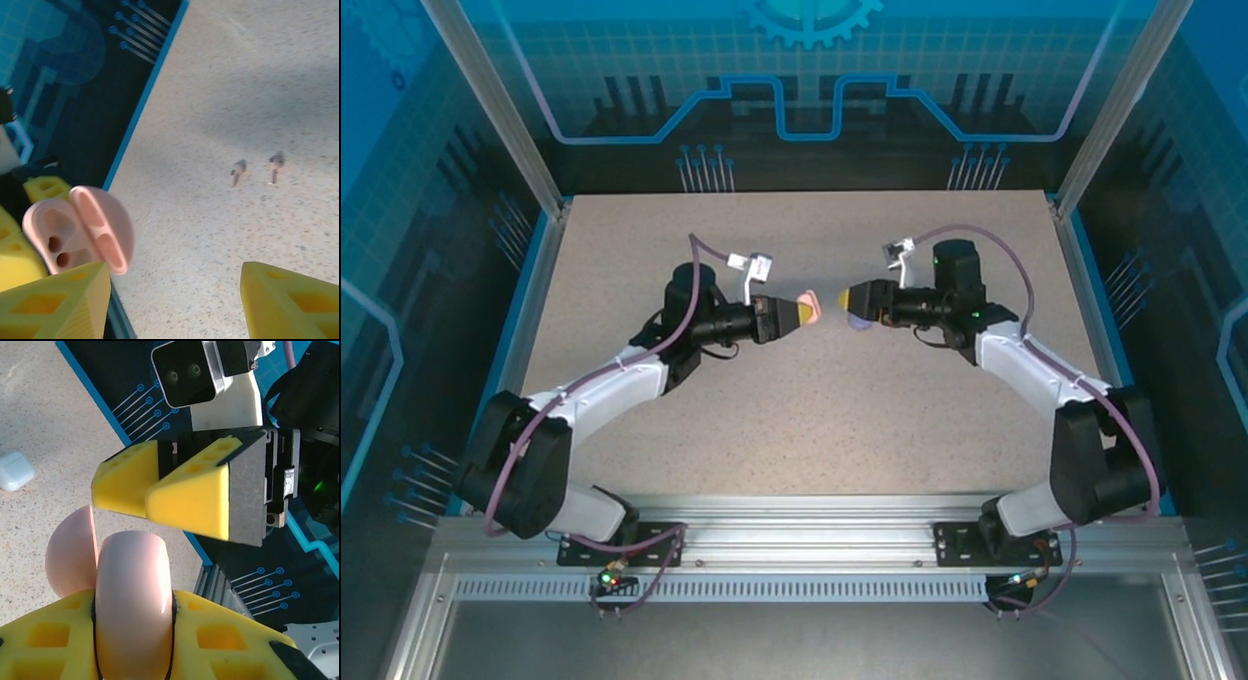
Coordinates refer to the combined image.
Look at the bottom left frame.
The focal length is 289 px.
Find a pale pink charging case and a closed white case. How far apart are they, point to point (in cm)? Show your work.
Pale pink charging case: pixel (132, 584), depth ≈ 6.8 cm
Closed white case: pixel (10, 469), depth ≈ 34.7 cm
Offset in the image plane ≈ 15.7 cm
Depth offset = 34.7 − 6.8 = 27.9 cm
Distance = √(offset in the image plane² + depth offset²) = √(15.7² + 27.9²) = 32.0 cm
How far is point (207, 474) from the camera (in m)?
0.12
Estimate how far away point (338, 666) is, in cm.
35.9
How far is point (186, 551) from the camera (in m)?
0.65
